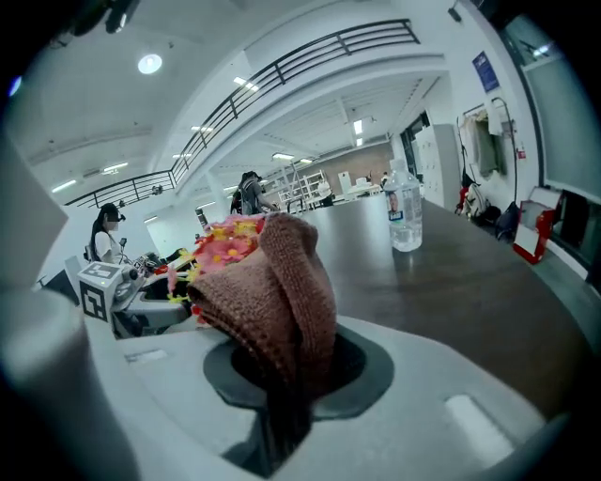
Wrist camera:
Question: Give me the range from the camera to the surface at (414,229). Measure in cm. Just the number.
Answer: 25.9

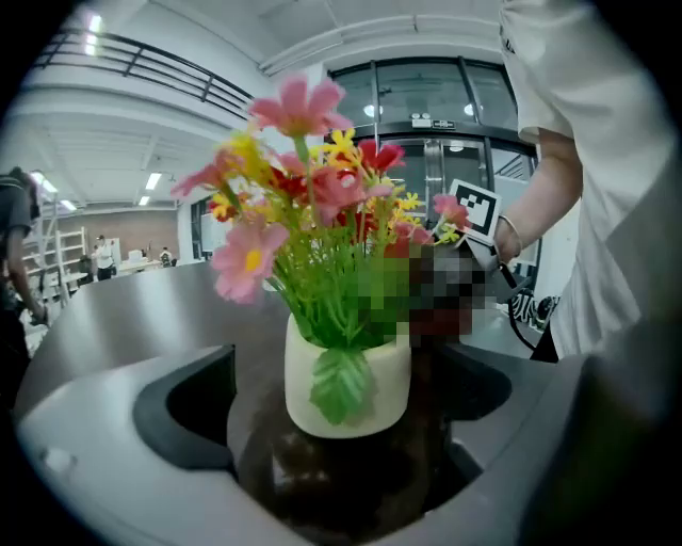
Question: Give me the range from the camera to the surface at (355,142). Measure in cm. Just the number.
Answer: 229.9

